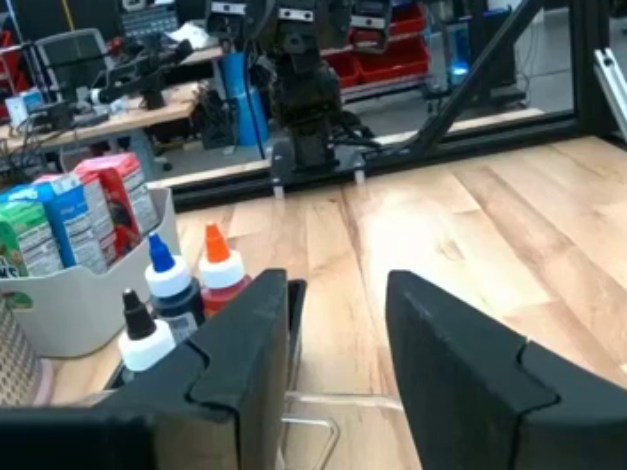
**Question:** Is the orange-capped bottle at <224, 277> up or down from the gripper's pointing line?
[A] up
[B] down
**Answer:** [B]

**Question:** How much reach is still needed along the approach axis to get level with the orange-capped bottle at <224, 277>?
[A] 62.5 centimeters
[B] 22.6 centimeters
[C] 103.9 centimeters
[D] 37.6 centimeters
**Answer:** [B]

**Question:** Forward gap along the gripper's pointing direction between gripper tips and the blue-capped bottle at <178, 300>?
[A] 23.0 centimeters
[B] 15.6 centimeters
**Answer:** [A]

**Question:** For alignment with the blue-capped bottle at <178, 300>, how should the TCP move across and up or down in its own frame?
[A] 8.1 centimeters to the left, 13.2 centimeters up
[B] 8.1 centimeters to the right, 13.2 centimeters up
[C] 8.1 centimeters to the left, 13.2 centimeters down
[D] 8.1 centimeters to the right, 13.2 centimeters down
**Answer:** [C]

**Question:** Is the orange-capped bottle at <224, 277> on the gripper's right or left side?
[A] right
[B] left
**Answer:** [B]

